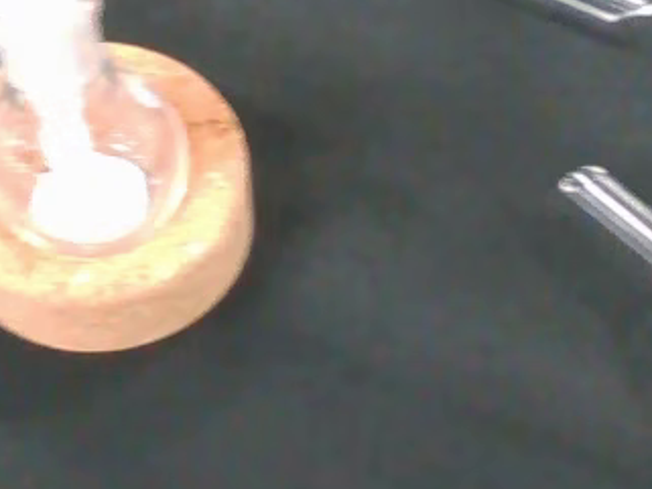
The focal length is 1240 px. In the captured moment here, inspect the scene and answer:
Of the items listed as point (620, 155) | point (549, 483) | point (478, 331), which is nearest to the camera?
point (549, 483)

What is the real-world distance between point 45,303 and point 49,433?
3.5 centimetres

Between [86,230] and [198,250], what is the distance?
0.092ft

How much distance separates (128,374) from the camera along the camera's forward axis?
324mm

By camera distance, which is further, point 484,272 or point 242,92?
point 242,92

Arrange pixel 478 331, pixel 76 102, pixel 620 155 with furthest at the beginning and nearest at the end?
pixel 620 155, pixel 478 331, pixel 76 102

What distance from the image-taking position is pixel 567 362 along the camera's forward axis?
1.079ft

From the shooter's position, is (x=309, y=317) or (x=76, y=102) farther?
(x=309, y=317)

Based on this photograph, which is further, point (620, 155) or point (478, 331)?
point (620, 155)

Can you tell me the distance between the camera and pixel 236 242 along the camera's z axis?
1.074 ft

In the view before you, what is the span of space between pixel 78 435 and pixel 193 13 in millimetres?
137

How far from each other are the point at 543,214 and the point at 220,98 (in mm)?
97

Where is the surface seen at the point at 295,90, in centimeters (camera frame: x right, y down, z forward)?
(-0.9, -4.6, 36.9)

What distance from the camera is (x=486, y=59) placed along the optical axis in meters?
0.38

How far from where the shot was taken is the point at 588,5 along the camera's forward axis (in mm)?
389

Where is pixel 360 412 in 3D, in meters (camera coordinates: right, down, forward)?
(0.009, 0.044, 0.321)

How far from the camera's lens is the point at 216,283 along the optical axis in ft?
1.07

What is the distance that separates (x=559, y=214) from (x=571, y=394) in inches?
2.20

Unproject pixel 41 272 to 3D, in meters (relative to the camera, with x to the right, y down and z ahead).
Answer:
(-0.068, 0.007, 0.306)

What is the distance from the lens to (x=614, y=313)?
336mm

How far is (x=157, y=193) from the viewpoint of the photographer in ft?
1.04

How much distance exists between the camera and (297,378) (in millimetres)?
325

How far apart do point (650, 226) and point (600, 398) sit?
5.1 cm
